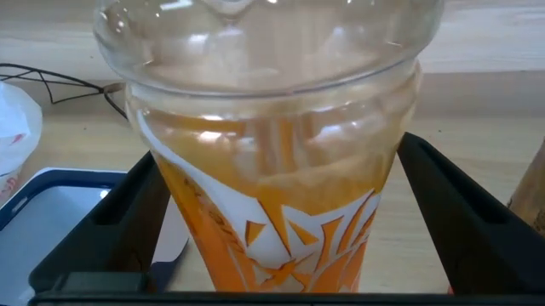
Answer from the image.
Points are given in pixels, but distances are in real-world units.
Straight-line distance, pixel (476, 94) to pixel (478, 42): 92 millimeters.
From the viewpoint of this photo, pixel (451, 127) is 298 millimeters away.
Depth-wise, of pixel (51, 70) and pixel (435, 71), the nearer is pixel (435, 71).
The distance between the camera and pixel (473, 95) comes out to 344 millimeters.
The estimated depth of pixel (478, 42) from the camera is 379 millimeters.
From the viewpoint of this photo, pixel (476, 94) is 345 millimeters away.
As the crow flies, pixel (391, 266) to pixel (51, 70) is 675 millimeters.
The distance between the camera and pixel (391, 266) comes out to 182 millimeters.
